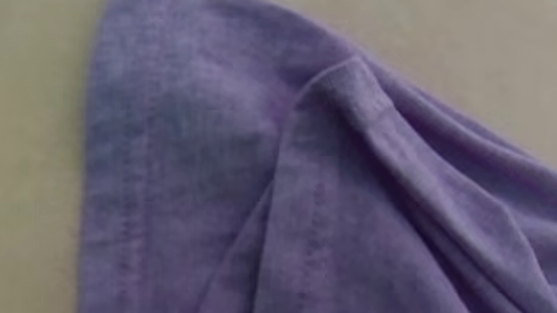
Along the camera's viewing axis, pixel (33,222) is 13.9 cm out.
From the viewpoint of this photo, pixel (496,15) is 22.4 cm away.
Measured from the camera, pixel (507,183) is 18.4 cm away.
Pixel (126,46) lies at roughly 15.1 cm from the camera.
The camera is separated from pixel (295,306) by 14.6 cm.
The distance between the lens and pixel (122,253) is 14.2 cm.
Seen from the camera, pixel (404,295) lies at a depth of 15.2 cm.
